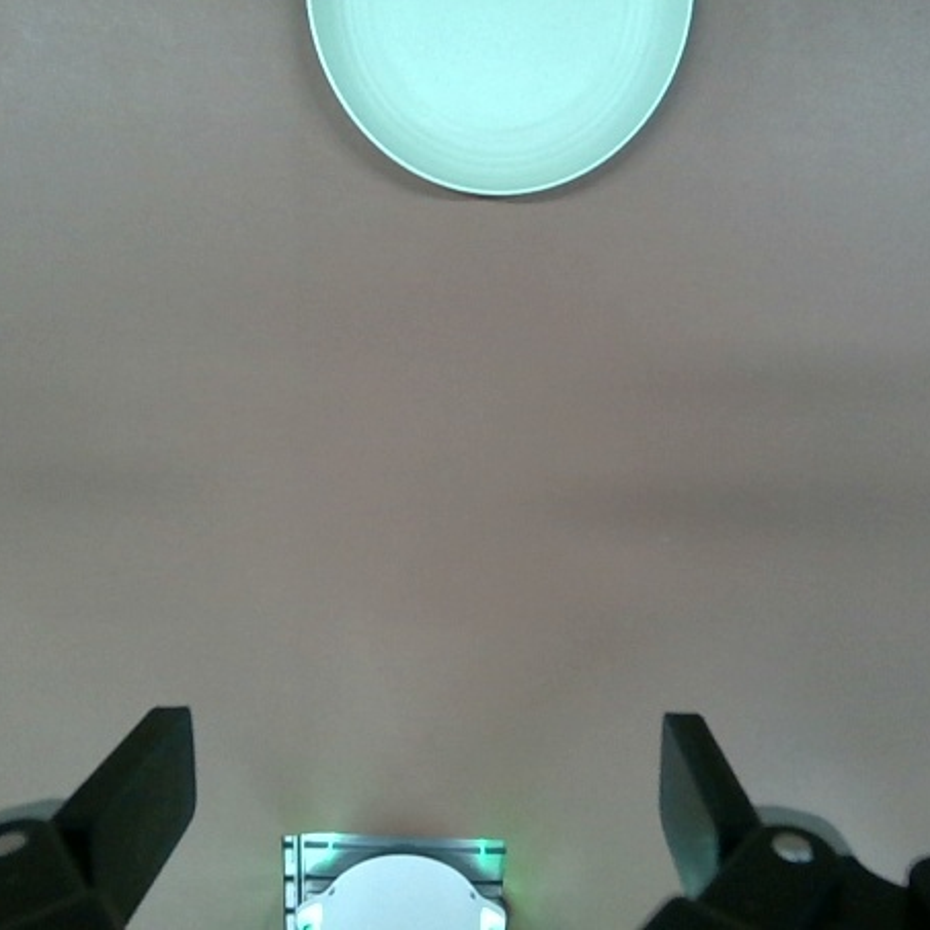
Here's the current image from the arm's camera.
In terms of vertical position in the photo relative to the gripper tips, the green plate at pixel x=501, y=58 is further up.
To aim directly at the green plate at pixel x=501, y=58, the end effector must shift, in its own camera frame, up.
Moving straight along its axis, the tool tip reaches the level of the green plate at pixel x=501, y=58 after 0.36 meters.
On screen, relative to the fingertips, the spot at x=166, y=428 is higher.
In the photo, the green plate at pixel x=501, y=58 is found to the right of the gripper.
